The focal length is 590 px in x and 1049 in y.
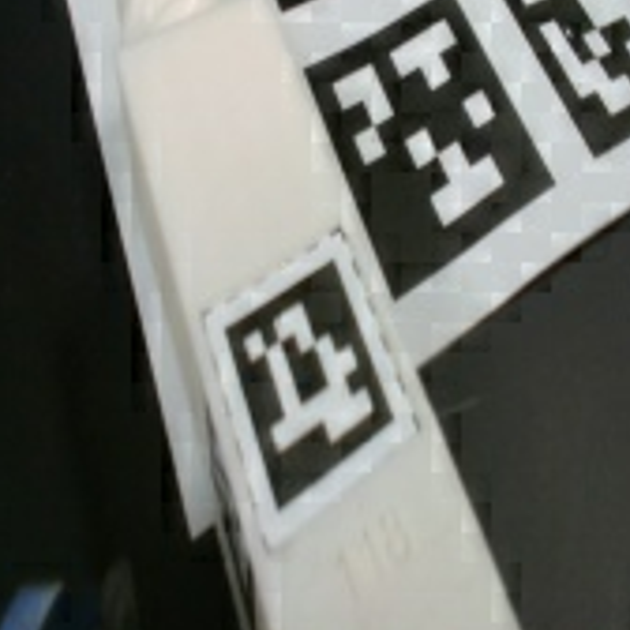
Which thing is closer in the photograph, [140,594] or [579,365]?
[140,594]

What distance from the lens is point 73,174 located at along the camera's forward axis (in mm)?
142

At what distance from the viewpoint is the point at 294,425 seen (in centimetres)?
8.8

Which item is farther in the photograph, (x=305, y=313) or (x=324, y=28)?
(x=324, y=28)

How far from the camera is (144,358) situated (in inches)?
4.95

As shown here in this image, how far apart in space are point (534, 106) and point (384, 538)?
0.104 m

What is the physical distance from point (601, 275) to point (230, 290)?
0.308ft

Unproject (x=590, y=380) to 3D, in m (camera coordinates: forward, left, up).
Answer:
(0.130, -0.062, -0.008)

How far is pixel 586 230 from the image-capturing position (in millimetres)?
144

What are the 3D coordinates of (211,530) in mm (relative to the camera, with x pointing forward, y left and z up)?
(113, 19, -23)

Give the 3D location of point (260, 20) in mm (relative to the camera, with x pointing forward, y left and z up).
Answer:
(118, 11, 33)

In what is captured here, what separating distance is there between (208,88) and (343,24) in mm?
66

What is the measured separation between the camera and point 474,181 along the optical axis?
0.148m

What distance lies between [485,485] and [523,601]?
0.015 metres

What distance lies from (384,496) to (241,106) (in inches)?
1.96

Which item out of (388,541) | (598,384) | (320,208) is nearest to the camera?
(388,541)

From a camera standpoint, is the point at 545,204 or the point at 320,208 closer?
the point at 320,208

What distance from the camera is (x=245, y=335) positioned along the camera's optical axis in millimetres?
93

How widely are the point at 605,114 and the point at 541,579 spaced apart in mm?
84

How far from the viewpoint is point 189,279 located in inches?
3.77

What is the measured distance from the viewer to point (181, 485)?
0.116 meters

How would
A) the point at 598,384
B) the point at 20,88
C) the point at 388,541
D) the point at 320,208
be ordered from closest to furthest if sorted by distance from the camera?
the point at 388,541 < the point at 320,208 < the point at 598,384 < the point at 20,88

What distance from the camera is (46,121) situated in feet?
0.482
